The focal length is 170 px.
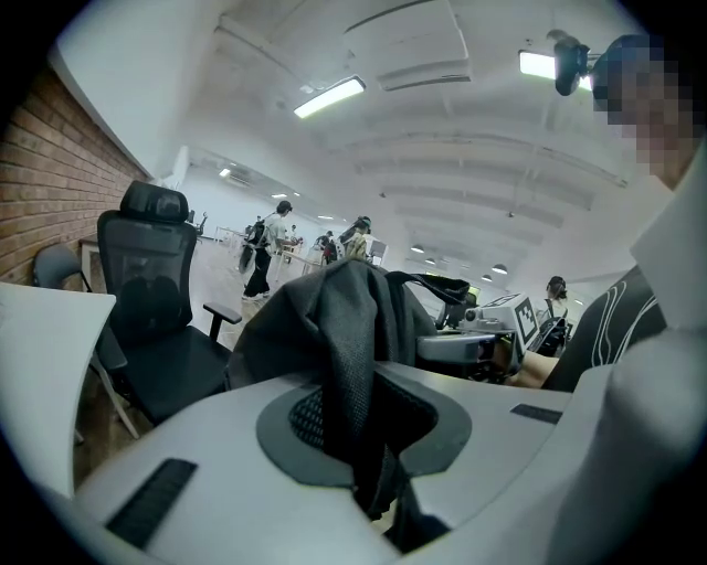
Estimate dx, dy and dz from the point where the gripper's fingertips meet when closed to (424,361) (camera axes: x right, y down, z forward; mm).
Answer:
(68, 33, 50)

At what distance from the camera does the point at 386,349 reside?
0.11 meters

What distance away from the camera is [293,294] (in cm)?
9.9

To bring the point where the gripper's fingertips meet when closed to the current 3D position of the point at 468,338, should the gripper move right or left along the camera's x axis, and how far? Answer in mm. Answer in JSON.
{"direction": "right", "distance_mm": 119}

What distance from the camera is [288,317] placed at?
0.10 meters

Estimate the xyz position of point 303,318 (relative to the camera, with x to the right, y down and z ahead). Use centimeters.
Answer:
(-3.0, 2.2, 9.6)

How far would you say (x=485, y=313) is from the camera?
204mm

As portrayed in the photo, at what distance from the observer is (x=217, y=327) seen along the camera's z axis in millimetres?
704

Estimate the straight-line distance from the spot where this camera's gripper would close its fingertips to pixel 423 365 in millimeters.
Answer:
94

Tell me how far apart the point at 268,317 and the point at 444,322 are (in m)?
2.61

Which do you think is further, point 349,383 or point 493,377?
point 493,377

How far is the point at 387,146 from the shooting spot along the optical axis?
9.012 ft

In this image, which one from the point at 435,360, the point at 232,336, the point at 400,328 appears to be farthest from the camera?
the point at 232,336

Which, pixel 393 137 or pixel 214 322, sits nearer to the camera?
pixel 214 322

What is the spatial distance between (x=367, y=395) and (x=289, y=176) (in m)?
4.02

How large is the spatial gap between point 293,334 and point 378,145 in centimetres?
389.0

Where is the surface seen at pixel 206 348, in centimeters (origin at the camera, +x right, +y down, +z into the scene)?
(-71.9, 32.8, 61.9)

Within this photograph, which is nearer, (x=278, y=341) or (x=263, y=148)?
(x=278, y=341)

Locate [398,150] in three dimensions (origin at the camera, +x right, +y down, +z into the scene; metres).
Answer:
(0.923, -2.731, 2.892)

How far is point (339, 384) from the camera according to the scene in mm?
82

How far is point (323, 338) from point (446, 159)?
4.03m

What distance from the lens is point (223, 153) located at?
1.97m

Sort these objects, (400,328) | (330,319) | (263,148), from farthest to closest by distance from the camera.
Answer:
1. (263,148)
2. (400,328)
3. (330,319)

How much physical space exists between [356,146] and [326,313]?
409.0cm

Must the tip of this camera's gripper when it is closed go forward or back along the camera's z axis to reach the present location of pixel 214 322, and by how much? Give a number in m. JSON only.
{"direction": "forward", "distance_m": 0.588}

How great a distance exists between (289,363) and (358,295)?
0.207 ft

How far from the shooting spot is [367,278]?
11.6cm
